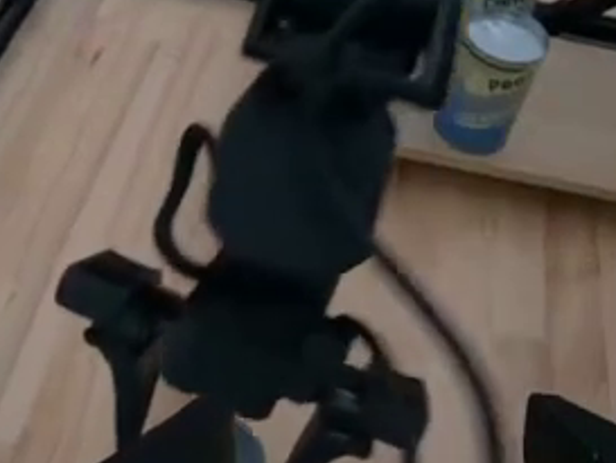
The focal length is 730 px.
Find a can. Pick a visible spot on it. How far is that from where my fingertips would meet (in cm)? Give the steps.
Where the fingertips would meet: pixel (397, 435), depth ≈ 11.0 cm
Can: pixel (502, 48), depth ≈ 55.2 cm
Ahead = object depth - fingertip depth = 55.2 - 11.0 = 44.2 cm
Right of the fingertips ≈ 12.0 cm
Down from the fingertips ≈ -21.5 cm
Straight-line distance = sqrt(ahead^2 + right^2 + down^2) = sqrt(44.2^2 + 12.0^2 + (-21.5)^2) = 50.6 cm
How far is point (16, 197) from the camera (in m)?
0.598
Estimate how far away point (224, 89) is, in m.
0.697
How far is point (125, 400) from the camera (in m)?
0.357
